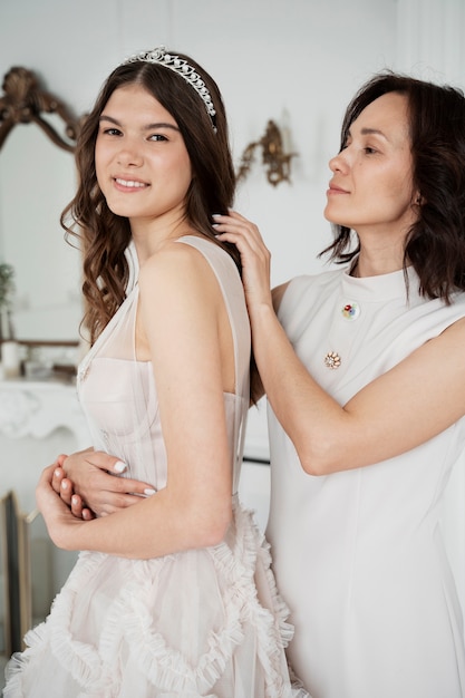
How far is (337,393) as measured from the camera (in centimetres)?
149

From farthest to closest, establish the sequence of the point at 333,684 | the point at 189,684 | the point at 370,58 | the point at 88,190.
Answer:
the point at 370,58 > the point at 88,190 > the point at 333,684 > the point at 189,684

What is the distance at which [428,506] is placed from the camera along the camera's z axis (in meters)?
1.40

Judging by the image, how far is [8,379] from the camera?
3885 millimetres

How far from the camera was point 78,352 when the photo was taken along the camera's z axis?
376 cm

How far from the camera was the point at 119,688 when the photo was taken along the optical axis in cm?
121

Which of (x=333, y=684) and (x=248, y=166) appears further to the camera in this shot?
(x=248, y=166)

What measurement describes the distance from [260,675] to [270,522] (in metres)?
0.36

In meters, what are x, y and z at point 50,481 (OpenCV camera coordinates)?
(-0.40, 0.29, 1.55)

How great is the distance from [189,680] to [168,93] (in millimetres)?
1123

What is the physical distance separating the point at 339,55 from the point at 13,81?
5.64ft

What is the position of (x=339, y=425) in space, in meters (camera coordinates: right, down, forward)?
(0.20, 0.14, 1.32)

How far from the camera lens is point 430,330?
140 cm

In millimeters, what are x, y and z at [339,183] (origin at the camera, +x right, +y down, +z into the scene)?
(231, -358, 1537)

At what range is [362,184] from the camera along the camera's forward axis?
4.93ft

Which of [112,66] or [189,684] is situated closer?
[189,684]

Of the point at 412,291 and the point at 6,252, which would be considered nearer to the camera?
the point at 412,291

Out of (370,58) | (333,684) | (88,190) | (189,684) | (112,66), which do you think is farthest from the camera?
(112,66)

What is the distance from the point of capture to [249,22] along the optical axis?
314cm

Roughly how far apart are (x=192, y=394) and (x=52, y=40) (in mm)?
3089

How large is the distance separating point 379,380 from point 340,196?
42 centimetres

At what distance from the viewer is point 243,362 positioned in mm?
1401

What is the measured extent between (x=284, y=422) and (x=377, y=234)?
467 millimetres
